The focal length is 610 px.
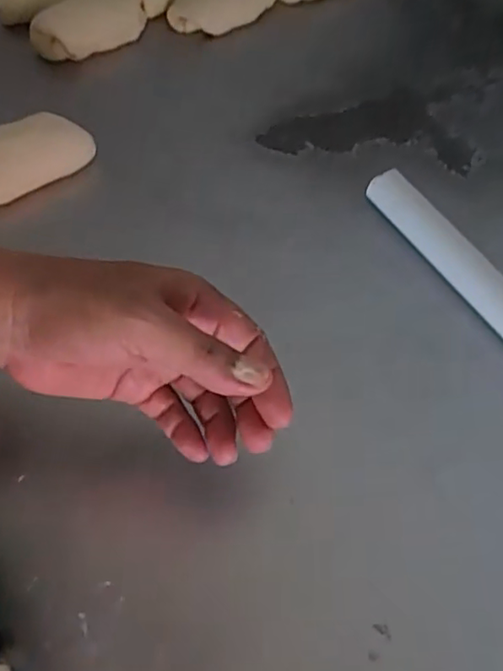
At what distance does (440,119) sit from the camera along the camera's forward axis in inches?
23.35

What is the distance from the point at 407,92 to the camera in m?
0.582

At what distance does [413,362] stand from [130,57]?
40.9 centimetres

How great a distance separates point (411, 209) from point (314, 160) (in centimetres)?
10.9

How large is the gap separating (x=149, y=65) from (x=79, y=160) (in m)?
0.162

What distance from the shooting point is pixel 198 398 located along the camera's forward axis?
341 mm

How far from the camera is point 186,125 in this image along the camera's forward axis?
584mm

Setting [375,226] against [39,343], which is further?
[375,226]

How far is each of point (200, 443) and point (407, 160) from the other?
350 mm

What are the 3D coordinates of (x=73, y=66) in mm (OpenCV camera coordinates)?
(-174, -263, 578)

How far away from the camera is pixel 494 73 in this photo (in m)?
0.595

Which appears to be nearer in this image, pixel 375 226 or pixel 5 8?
pixel 375 226

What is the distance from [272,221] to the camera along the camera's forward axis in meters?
0.505

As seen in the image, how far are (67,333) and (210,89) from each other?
39.6 cm

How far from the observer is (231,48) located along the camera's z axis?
620 mm

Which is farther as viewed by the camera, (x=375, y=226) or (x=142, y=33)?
(x=142, y=33)

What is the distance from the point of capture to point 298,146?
0.556 meters

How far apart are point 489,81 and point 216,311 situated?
17.86 inches

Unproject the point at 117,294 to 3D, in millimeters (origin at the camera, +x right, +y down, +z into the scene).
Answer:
(-59, -18, 267)

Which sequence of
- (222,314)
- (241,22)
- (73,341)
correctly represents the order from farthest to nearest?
(241,22) → (222,314) → (73,341)

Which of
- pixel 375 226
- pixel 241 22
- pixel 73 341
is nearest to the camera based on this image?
pixel 73 341

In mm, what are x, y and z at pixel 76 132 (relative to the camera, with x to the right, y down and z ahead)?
(-145, -168, 493)

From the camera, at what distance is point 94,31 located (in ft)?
1.857
